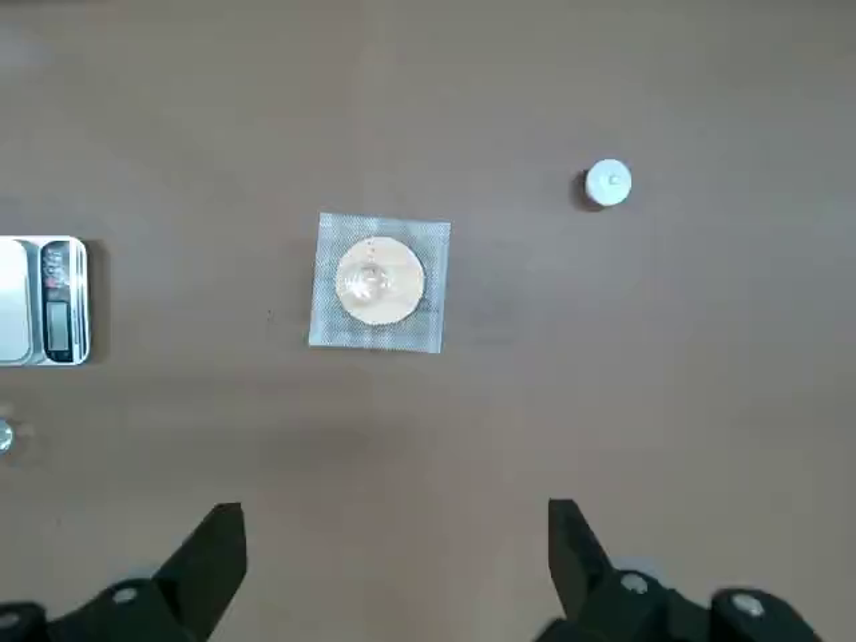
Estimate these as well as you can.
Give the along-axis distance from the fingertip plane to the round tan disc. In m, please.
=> Around 0.343 meters
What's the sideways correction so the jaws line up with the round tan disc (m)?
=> 0.040 meters to the left
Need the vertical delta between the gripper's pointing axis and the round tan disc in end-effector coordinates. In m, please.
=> 0.061 meters up
